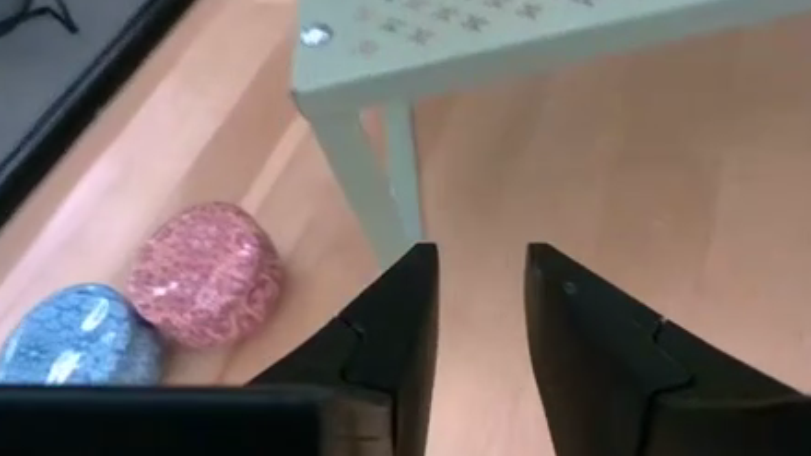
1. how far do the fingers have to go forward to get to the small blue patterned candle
4.4in
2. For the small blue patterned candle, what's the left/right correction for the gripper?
left 6.1in
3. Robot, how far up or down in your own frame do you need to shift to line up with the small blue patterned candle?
down 4.0in
